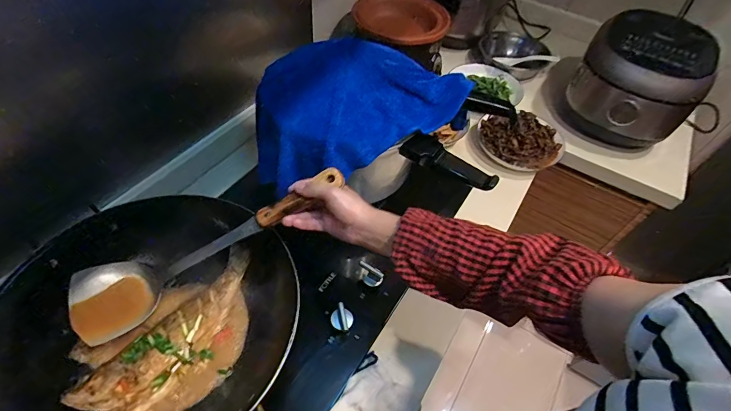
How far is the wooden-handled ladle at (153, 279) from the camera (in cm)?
50.5
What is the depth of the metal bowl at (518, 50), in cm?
106.8
